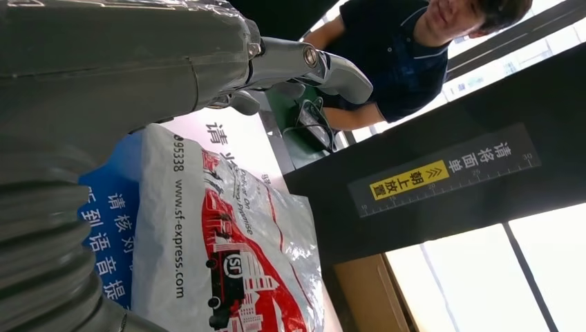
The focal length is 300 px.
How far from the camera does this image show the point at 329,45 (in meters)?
1.142

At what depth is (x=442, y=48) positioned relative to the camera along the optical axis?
0.974m
